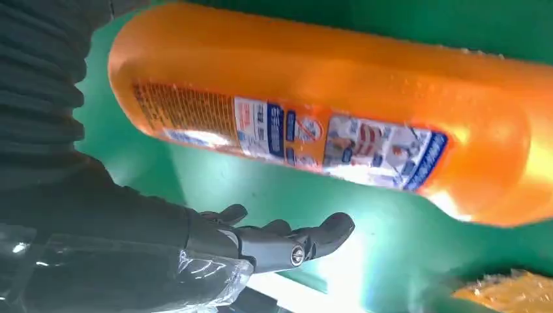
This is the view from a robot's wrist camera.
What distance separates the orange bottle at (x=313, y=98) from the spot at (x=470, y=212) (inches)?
Estimated: 3.7 inches.

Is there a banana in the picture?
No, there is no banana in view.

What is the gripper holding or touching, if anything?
The robot hand doesn't appear to be holding anything, as there is a gap between its fingers and the nearest object.

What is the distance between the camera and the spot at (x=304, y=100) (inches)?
Depth: 5.1 inches.

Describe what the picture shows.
A dark robotic hand is next to a large orange bottle with a printed label, over a shiny green surface, with part of an orange-yellow item at the lower right.

